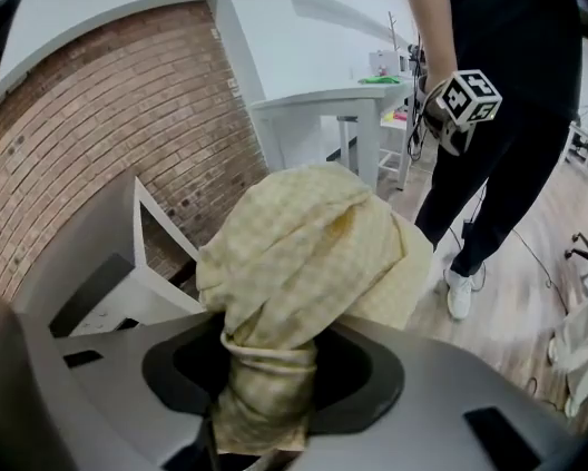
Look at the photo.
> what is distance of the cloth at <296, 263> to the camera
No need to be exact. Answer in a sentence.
The photo places the cloth at <296, 263> at a depth of 7 centimetres.
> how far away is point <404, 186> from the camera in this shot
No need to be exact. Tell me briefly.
The photo places point <404, 186> at a depth of 113 centimetres.
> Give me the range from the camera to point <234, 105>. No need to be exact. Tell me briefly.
Point <234, 105> is at a depth of 74 centimetres.
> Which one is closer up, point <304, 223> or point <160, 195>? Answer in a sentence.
Comparing point <304, 223> with point <160, 195>, the nearer to the camera is point <304, 223>.
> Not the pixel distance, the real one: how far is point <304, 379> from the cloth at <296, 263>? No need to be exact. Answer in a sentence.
The distance from point <304, 379> to the cloth at <296, 263> is 6 centimetres.
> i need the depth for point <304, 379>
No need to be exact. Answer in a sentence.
From the viewpoint of this photo, point <304, 379> is 7 centimetres away.
